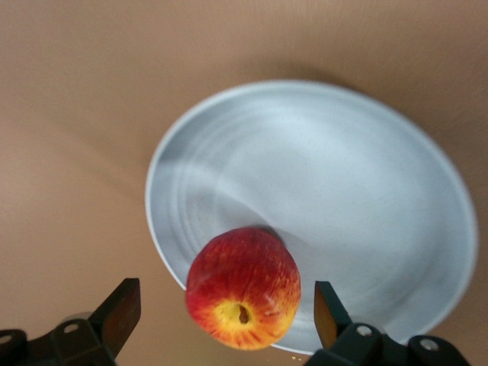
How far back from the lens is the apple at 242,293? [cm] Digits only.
16.4

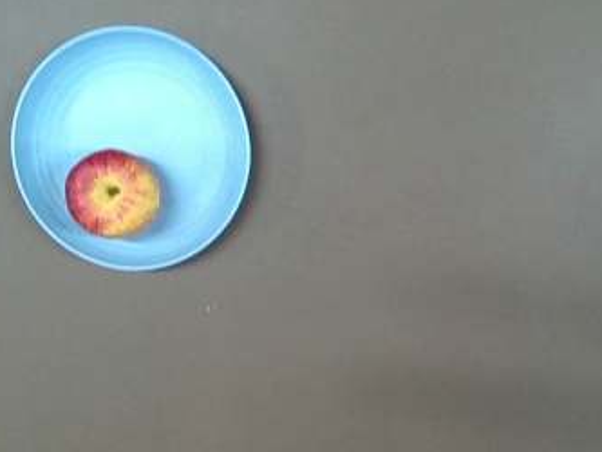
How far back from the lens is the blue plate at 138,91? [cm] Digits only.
59.4

